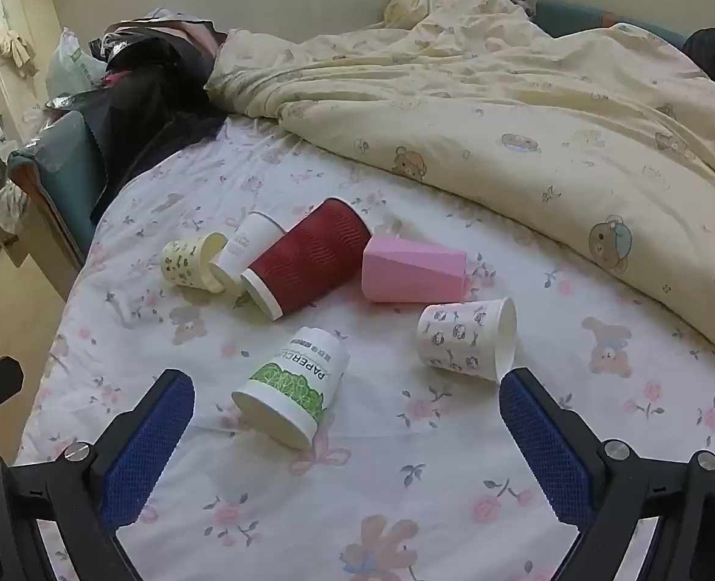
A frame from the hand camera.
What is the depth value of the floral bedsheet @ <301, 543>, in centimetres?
The depth is 23 centimetres.
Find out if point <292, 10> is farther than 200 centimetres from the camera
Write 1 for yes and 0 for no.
0
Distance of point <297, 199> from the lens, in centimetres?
54 centimetres.
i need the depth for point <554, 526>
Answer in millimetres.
About 199 millimetres.
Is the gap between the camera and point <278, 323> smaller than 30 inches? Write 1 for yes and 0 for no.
1
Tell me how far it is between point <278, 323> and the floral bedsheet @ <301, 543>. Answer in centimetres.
About 22 centimetres apart.
